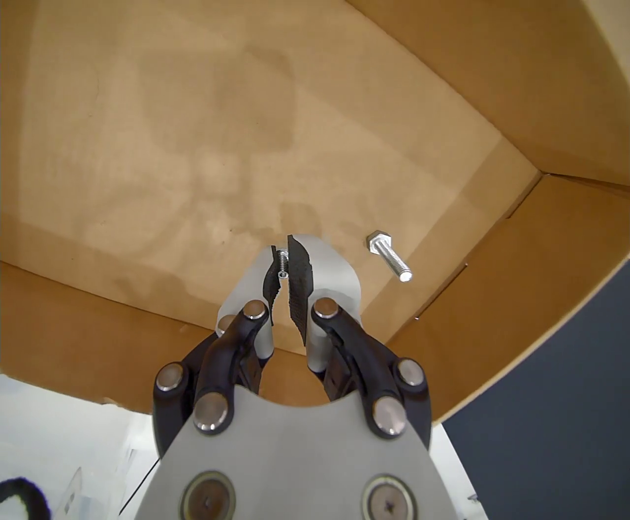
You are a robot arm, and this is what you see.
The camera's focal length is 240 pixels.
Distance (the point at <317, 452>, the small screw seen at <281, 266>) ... 8.6 cm
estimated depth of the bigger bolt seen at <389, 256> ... 12.8 cm
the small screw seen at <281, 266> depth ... 12.7 cm
